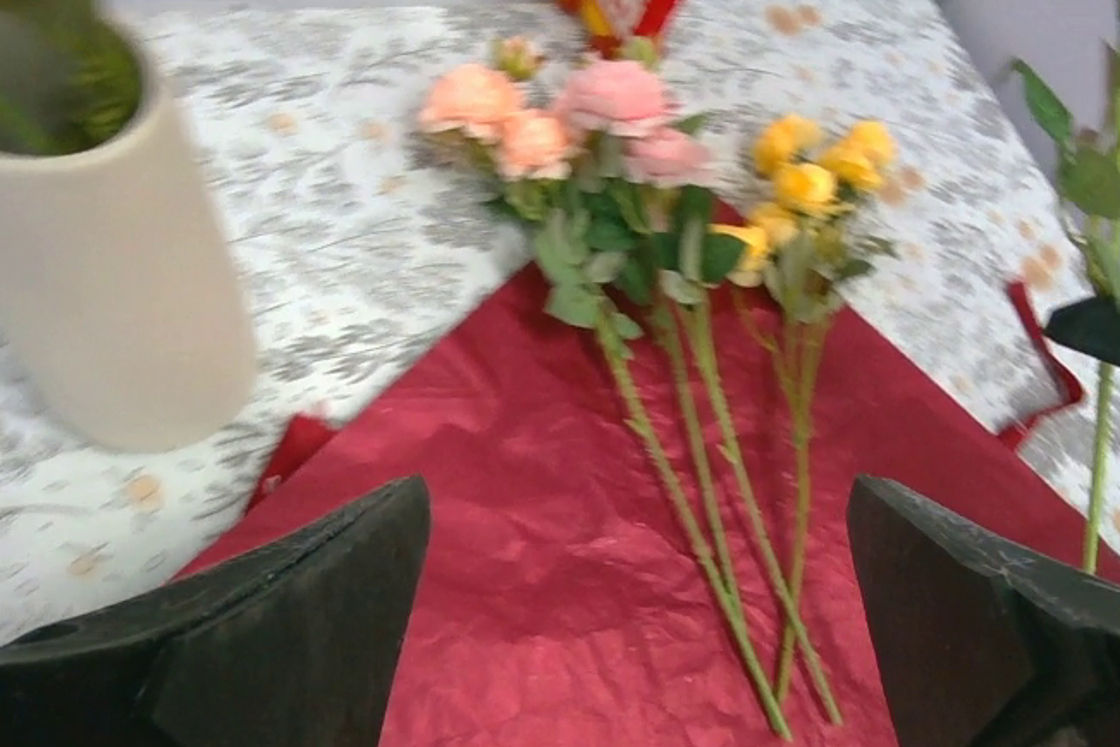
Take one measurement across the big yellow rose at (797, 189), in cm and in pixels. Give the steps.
Actual size ~ 4.7 cm
Edge pixels: (775, 189), (836, 189)
Size in the image = 836 - 775 = 61 px
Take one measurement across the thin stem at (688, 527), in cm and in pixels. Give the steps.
Actual size ~ 28.1 cm
Edge pixels: (598, 322), (780, 736)
Size in the image = sqrt((780 - 598)**2 + (736 - 322)**2) = 452 px
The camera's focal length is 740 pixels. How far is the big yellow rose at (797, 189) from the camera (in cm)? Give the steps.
Distance = focal length * actual size / size in the image = 740 * 4.7 / 61 = 57.0 cm
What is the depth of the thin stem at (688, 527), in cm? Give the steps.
Distance = focal length * actual size / size in the image = 740 * 28.1 / 452 = 46.0 cm
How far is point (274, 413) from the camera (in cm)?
40.9
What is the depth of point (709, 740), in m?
0.434
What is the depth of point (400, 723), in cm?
36.6
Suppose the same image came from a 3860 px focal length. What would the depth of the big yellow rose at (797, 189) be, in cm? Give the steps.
Distance = focal length * actual size / size in the image = 3860 * 4.7 / 61 = 297.4 cm
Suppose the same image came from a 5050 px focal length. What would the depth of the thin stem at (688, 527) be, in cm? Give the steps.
Distance = focal length * actual size / size in the image = 5050 * 28.1 / 452 = 313.9 cm
